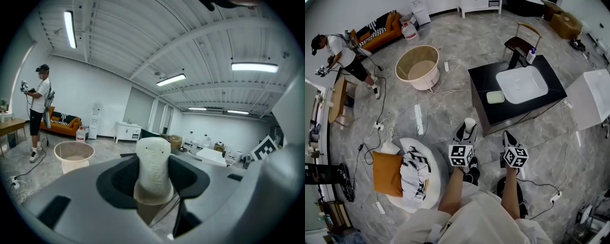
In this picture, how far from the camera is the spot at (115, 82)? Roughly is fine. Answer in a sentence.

The z-distance from the camera to the spot at (115, 82) is 8 feet.

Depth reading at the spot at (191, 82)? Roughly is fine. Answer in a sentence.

The image puts the spot at (191, 82) at a depth of 7 feet.

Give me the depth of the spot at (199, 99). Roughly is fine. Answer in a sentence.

From the viewpoint of this photo, the spot at (199, 99) is 11 feet away.

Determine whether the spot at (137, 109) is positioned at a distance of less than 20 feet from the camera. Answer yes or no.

yes

